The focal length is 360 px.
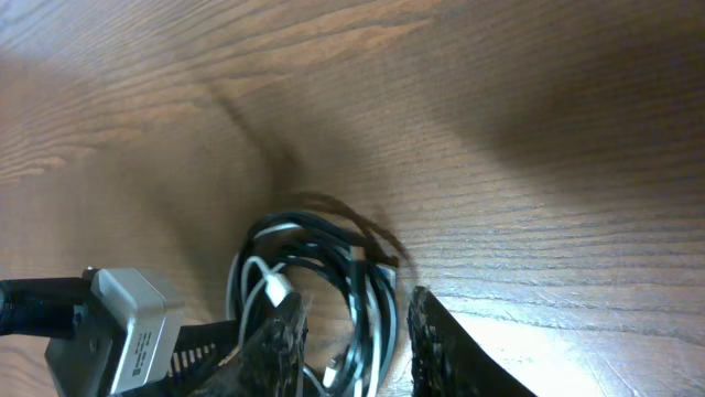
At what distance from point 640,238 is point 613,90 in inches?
2.57

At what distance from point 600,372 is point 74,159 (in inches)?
20.29

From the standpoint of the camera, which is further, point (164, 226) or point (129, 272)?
point (164, 226)

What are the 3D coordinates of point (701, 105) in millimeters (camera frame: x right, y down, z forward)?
(141, -37, 142)

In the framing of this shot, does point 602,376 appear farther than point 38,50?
No

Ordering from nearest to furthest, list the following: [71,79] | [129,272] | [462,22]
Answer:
[129,272], [462,22], [71,79]

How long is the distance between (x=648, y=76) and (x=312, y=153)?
177 mm

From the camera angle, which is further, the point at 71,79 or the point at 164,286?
the point at 71,79

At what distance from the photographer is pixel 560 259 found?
16.6cm

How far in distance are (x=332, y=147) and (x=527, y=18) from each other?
12.7cm

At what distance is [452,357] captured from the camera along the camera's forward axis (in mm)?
63

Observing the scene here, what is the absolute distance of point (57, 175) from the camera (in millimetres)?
432

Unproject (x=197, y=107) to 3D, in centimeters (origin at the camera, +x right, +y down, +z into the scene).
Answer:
(-12.7, -7.5, 29.9)

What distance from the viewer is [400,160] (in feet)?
0.680

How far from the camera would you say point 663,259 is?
14.7 cm

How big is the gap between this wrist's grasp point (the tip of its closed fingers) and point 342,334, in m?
0.141

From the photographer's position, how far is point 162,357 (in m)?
0.162

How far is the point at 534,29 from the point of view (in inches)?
6.79

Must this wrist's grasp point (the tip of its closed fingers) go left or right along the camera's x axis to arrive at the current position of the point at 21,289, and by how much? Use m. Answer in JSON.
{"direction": "left", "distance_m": 0.143}

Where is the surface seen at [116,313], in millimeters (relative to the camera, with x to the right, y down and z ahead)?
(-96, 48, 147)

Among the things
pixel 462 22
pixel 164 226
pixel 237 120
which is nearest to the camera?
pixel 462 22

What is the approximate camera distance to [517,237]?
0.576ft

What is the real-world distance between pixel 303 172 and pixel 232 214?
0.074 metres

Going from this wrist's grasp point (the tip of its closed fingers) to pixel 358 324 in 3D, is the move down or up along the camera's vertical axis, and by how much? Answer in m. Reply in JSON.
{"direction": "down", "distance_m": 0.039}

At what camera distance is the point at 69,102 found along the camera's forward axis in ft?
1.372

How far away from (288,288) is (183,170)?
0.148 meters

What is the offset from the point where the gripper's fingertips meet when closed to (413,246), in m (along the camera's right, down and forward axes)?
(0.037, -0.007, 0.108)
